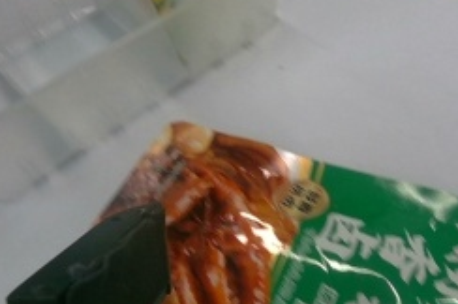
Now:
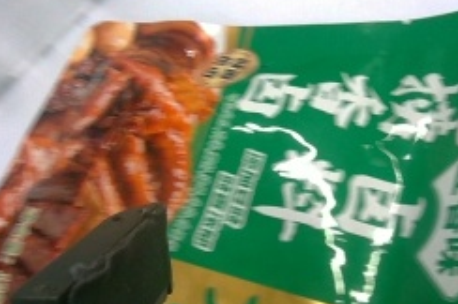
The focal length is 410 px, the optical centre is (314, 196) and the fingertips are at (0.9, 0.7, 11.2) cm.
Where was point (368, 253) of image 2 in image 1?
out of view
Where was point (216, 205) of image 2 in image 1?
out of view
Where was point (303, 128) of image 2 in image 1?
[372, 275]
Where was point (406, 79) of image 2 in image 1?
[457, 248]
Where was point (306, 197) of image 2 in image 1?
out of view
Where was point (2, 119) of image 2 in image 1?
[67, 189]
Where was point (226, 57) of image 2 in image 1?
[300, 187]
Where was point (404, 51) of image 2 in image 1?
[455, 222]
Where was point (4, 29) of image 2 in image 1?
[91, 111]
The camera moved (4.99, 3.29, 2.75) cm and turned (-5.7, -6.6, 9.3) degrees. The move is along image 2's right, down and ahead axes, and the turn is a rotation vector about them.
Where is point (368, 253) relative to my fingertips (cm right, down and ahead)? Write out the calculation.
Match in image 1: out of view, so can't triangulate
Estimated depth ≈ 11.6 cm
Right of the camera = (x − centre x) × depth / focal length = (368 − 314) × 11.6 / 410 = 1.5 cm
Down from the camera = (y − centre y) × depth / focal length = (253 − 196) × 11.6 / 410 = 1.6 cm
From the fingertips = (right, down, depth) − fingertips = (1.5, 1.6, 11.6) − (0.9, 0.7, 11.2) = (0.6, 0.9, 0.4) cm
Between the fingers? maybe
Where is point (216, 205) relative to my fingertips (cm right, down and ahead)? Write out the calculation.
Match in image 1: out of view, so can't triangulate
Estimated depth ≈ 13.6 cm
Right of the camera = (x − centre x) × depth / focal length = (216 − 314) × 13.6 / 410 = -3.3 cm
Down from the camera = (y − centre y) × depth / focal length = (205 − 196) × 13.6 / 410 = 0.3 cm
From the fingertips = (right, down, depth) − fingertips = (-3.3, 0.3, 13.6) − (0.9, 0.7, 11.2) = (-4.2, -0.4, 2.4) cm
Between the fingers? no
